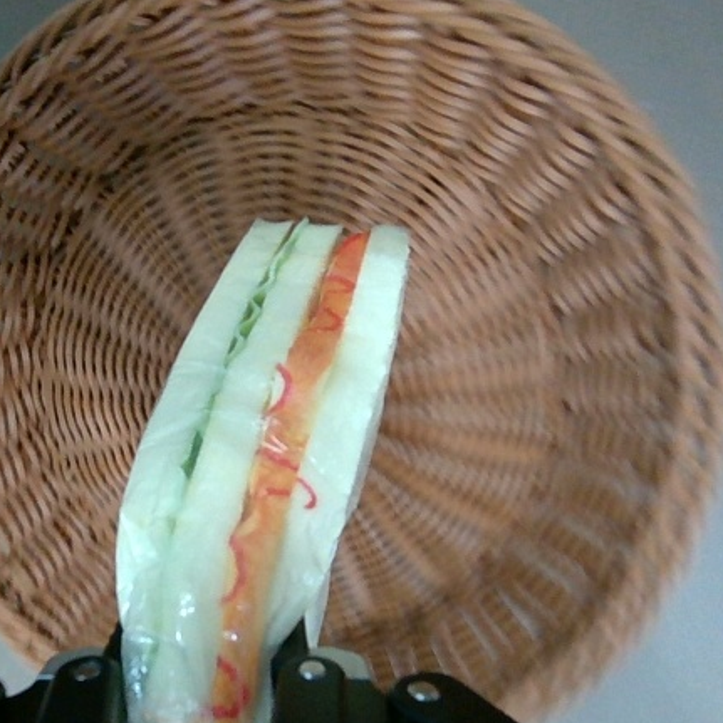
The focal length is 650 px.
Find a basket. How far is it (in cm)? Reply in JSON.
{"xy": [29, 334], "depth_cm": 27.9}
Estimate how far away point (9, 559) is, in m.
0.274
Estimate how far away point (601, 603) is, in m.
0.217
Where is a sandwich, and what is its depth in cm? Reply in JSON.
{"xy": [264, 502], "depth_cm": 13.6}
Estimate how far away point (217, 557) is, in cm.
13.1
